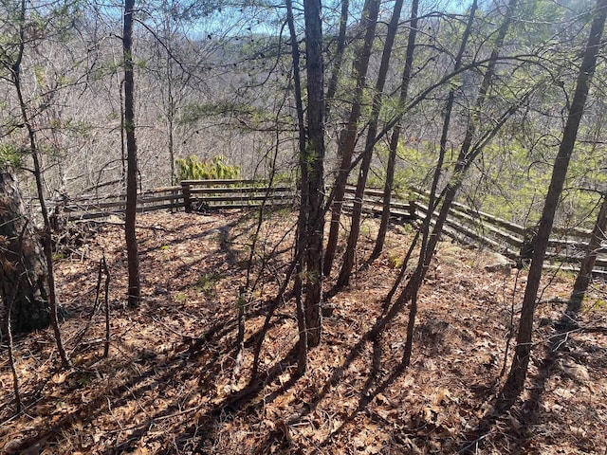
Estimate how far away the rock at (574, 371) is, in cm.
431.6
